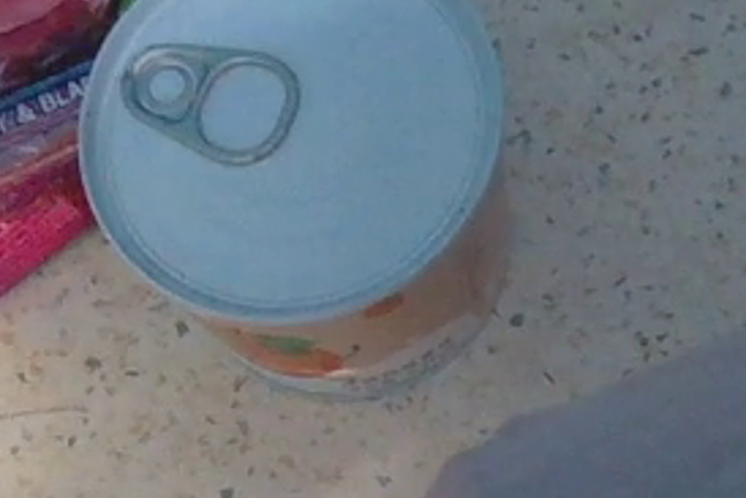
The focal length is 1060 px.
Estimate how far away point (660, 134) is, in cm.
24.1
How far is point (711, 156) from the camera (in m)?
0.239
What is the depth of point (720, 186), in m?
0.237
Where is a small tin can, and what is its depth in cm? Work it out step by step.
Location: (292, 104)
Edges: (83, 172), (497, 154)
Size in pixels = √((497 - 83)² + (172 - 154)²) = 414 px
Physical size ≈ 7.3 cm
Distance from the camera = focal length × physical size / size in pixels = 1060 × 7.3 / 414 = 18.7 cm
